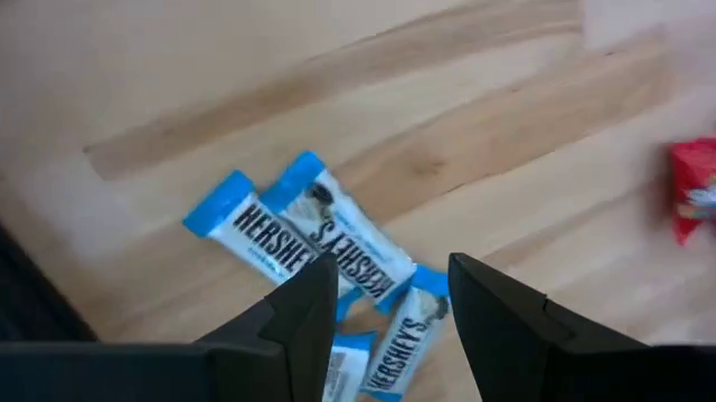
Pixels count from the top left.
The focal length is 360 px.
Give the vertical distance between the gripper's pointing direction and the packet at <414, 331> in the hand-mounted camera view.
a) up 79 millimeters b) down 79 millimeters

b

Please estimate how far the packet at <414, 331> lies ahead of the gripper tips along its pointing axis.
a) 147 millimeters b) 68 millimeters c) 32 millimeters d) 15 millimeters

b

need to line the fingers up with the packet at <414, 331>, which way, left or right?
a) left b) right

b

